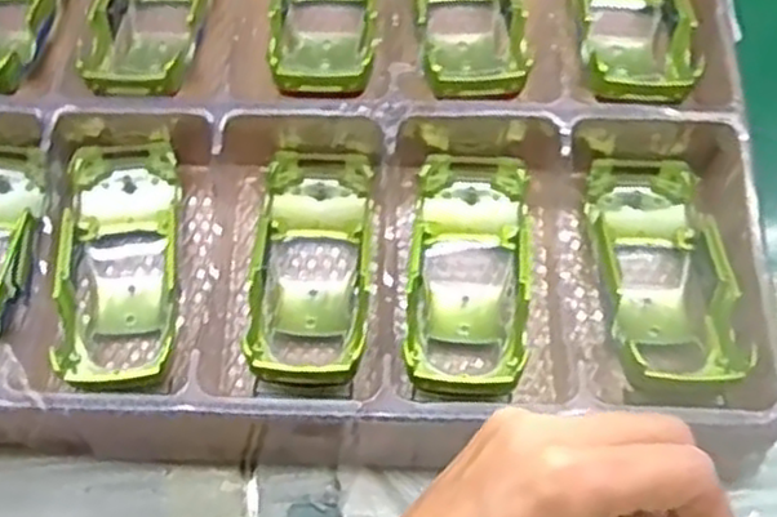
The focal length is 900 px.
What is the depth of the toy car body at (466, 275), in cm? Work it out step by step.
Endpoints: (475, 156), (462, 396)
Physical span ≈ 11.1 cm
Span in the image = √((475 - 462)² + (396 - 156)²) = 240 px
Depth = focal length × physical span / span in the image = 900 × 11.1 / 240 = 41.6 cm
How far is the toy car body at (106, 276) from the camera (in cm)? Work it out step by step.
Endpoints: (123, 144), (110, 387)
Physical span ≈ 11.4 cm
Span in the image = √((123 - 110)² + (387 - 144)²) = 243 px
Depth = focal length × physical span / span in the image = 900 × 11.4 / 243 = 42.2 cm
